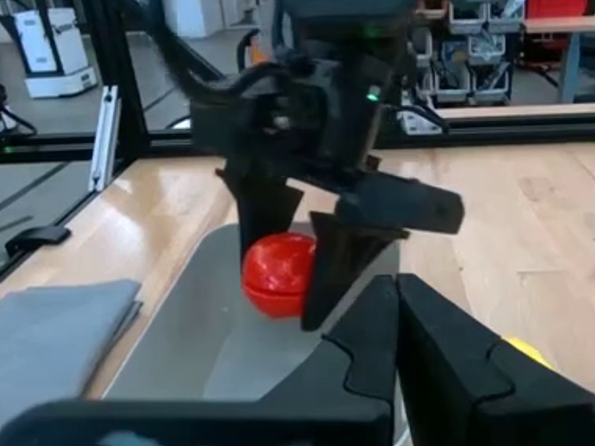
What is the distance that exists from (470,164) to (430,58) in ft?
5.67

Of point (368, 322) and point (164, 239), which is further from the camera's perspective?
point (164, 239)

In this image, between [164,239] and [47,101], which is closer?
[164,239]

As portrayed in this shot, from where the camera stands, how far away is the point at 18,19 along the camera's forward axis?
3.72 meters

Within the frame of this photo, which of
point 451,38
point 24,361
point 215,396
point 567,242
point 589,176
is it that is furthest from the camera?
point 451,38

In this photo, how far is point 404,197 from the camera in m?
0.25

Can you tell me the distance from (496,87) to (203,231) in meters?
1.97

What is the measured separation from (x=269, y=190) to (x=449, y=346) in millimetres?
267

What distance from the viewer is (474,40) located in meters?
2.02

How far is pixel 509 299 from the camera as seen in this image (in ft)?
1.29

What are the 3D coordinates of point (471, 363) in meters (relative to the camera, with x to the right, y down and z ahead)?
(0.023, 0.018, 0.065)

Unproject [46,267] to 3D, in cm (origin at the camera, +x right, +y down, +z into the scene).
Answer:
(-24.0, 4.3, 51.3)

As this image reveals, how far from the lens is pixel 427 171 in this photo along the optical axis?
2.064ft

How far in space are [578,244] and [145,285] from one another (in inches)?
15.56

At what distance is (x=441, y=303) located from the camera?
8.6 cm

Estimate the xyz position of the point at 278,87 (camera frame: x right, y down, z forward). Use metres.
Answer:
(-0.009, -0.068, 0.253)

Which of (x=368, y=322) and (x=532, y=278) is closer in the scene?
(x=368, y=322)

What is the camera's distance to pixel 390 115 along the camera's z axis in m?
0.72

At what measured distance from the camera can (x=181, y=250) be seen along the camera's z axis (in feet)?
1.70

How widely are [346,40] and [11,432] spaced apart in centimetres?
21.9

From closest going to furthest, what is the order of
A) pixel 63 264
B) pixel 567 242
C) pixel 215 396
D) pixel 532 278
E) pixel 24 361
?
pixel 215 396 → pixel 24 361 → pixel 532 278 → pixel 567 242 → pixel 63 264

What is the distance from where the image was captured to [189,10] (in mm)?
4841

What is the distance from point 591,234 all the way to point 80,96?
4.14m
